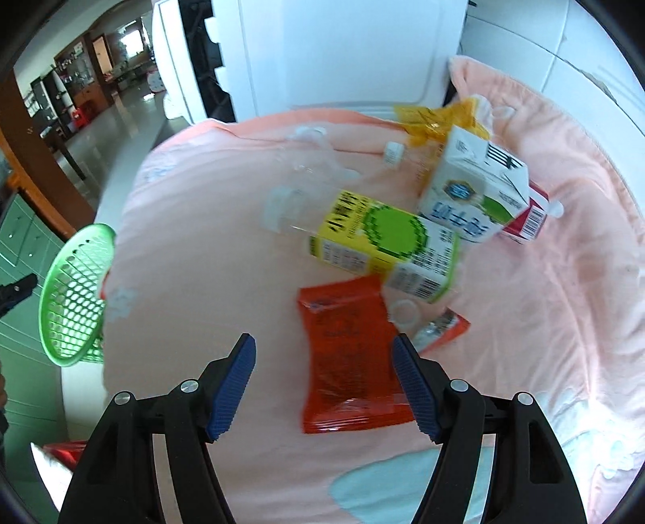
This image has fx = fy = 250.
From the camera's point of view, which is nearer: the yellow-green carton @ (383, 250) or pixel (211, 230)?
It's the yellow-green carton @ (383, 250).
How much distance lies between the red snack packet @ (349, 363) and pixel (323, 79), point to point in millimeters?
Straight line: 291 mm.
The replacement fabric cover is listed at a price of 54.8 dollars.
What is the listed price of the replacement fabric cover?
The listed price of the replacement fabric cover is 54.8 dollars.
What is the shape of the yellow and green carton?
The carton is a rectangular box.
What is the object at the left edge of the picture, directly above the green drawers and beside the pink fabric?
It is a green plastic basket with a perforated surface.
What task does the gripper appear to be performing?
Picking up discarded packaging
